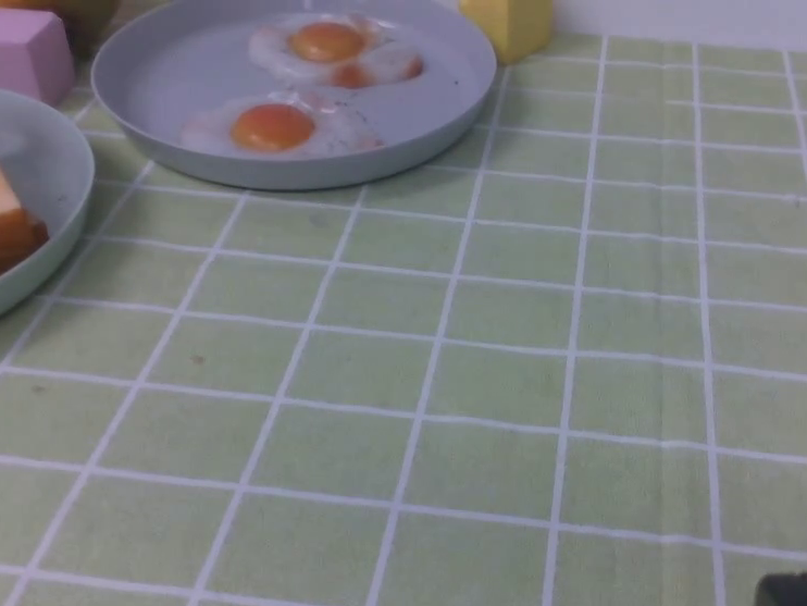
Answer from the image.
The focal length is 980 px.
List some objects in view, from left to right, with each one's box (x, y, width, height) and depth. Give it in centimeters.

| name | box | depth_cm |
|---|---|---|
| gray plate | [91, 0, 405, 190] | 49.1 |
| fried egg | [178, 90, 205, 68] | 44.1 |
| orange brown object | [229, 103, 86, 49] | 43.8 |
| fried egg | [249, 13, 175, 76] | 49.4 |

